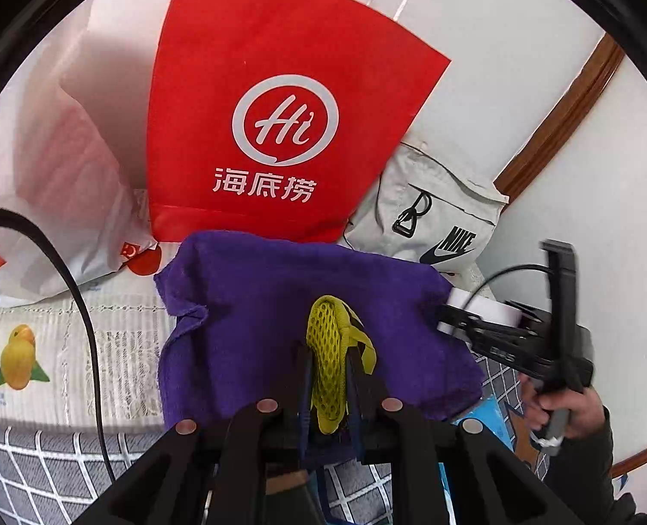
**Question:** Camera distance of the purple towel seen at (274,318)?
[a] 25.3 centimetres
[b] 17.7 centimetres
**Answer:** a

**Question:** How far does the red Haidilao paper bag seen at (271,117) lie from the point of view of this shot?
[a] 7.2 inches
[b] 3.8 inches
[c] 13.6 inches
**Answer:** a

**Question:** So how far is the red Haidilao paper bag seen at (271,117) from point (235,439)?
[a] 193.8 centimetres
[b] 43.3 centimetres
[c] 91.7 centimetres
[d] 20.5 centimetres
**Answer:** d

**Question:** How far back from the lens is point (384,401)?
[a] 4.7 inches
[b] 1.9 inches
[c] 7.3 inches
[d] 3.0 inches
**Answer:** d

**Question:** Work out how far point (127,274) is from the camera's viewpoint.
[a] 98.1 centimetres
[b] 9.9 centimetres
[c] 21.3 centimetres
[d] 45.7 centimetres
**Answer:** c

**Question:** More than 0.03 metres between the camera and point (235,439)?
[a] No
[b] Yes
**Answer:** b

